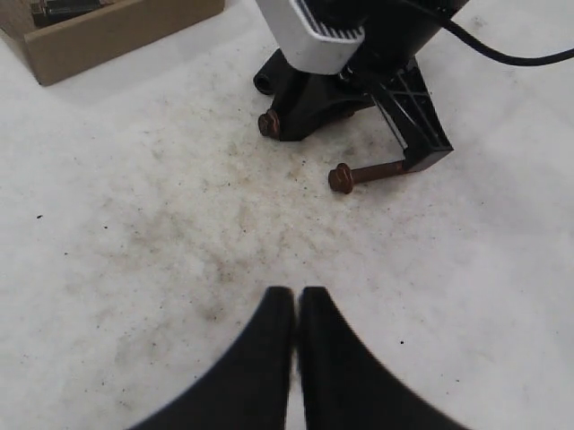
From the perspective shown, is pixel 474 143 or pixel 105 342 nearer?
pixel 105 342

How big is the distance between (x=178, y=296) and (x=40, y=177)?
4.22 inches

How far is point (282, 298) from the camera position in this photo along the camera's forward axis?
0.11m

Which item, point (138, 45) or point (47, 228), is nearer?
point (47, 228)

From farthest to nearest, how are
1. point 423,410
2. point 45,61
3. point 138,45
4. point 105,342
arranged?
point 138,45
point 45,61
point 105,342
point 423,410

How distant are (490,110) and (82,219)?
305 millimetres

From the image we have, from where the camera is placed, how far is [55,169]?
262 mm

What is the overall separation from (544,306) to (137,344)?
0.24 metres

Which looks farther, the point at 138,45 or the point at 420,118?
the point at 138,45

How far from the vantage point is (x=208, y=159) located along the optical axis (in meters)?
0.28

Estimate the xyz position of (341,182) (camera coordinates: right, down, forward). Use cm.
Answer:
(3.4, -0.8, 27.8)

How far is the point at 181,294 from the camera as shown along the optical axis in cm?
23.8

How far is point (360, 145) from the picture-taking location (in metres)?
0.31

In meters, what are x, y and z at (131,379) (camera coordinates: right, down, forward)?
(-0.075, 0.088, 0.214)

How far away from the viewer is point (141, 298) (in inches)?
9.19

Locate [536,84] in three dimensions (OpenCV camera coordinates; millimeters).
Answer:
(211, -94, 380)

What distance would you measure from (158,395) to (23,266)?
0.10 m

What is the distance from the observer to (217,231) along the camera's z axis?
0.855 feet

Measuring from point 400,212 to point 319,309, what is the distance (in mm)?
202

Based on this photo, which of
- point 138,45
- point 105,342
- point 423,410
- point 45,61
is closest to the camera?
point 423,410

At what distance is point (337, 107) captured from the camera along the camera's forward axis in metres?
0.28

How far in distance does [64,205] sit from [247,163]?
110 millimetres

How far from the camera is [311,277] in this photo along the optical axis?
10.11 inches
